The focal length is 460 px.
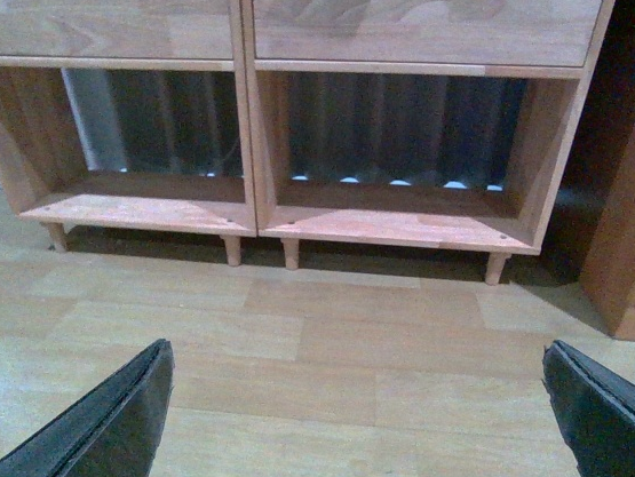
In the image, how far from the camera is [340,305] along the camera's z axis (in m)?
0.98

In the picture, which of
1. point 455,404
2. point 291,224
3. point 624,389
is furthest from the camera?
point 291,224

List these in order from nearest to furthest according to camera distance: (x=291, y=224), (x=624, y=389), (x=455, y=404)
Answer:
(x=624, y=389) < (x=455, y=404) < (x=291, y=224)

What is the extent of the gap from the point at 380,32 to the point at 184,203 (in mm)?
627

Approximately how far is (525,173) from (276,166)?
0.56 metres

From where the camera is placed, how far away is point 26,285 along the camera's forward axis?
105.1 cm

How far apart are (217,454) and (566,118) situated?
82.1 cm

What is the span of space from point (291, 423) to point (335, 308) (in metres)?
0.30

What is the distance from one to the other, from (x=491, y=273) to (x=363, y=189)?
15.21 inches

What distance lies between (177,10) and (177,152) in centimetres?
49.8

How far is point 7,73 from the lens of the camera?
993mm

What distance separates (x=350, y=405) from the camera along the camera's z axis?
75.6 cm

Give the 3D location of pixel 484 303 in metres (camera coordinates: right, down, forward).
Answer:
(0.361, 0.141, 0.979)

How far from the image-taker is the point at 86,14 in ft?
2.65

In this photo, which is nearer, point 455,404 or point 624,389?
point 624,389

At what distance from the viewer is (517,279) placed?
1048 millimetres

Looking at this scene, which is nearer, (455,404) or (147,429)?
(147,429)

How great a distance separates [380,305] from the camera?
978 millimetres

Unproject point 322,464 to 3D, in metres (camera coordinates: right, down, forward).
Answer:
(0.007, 0.336, 0.661)

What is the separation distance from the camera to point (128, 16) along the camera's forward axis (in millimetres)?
801

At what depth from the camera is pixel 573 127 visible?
82.1 centimetres

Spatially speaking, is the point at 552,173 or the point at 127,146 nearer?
the point at 552,173

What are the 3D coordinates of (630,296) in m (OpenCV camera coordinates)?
(0.580, 0.108, 0.831)
